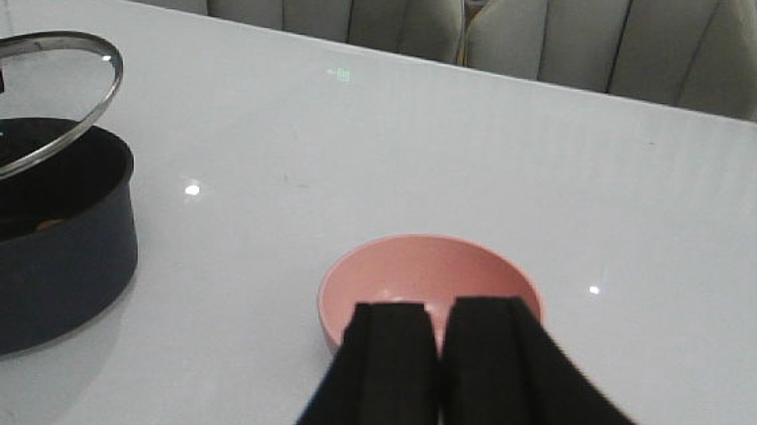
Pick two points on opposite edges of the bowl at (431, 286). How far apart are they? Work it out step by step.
Actual span ≈ 13.6 cm
Edge pixels: (320, 289), (539, 295)
Span in the image = √((539 − 320)² + (295 − 289)²) = 219 px
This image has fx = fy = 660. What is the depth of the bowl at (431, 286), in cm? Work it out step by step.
Distance = focal length × actual span / span in the image = 660 × 13.6 / 219 = 41.0 cm
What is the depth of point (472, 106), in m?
0.81
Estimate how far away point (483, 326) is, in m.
0.10
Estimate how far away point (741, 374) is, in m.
0.44
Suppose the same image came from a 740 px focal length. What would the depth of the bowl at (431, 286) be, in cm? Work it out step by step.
Distance = focal length × actual span / span in the image = 740 × 13.6 / 219 = 46.0 cm
